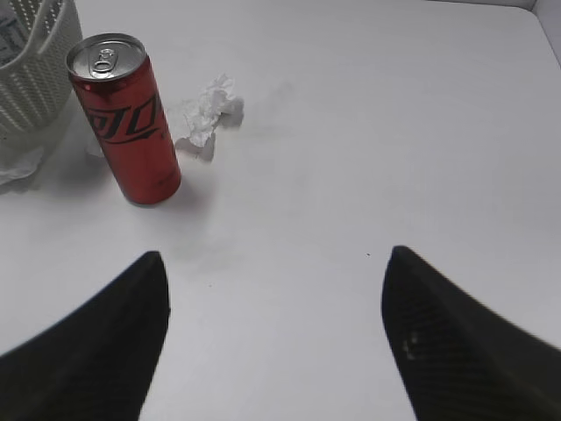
* **the basket at pixel (31,61) left-right relation to gripper:** Left
* **the can at pixel (133,124) left-right offset from the jaws:** 10.0 centimetres to the left
* **the basket at pixel (31,61) forward offset from the fingertips along the tool axis:** 26.8 centimetres
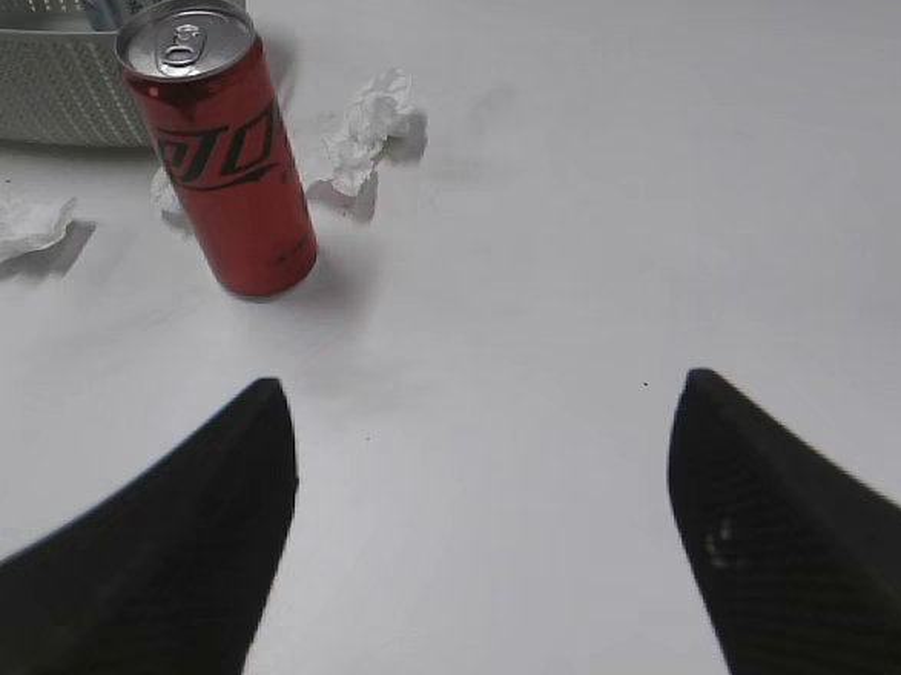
* **the basket at pixel (62,85) left-right relation to gripper:** Left
* **the basket at pixel (62,85) forward offset from the fingertips along the tool axis:** 30.9 centimetres
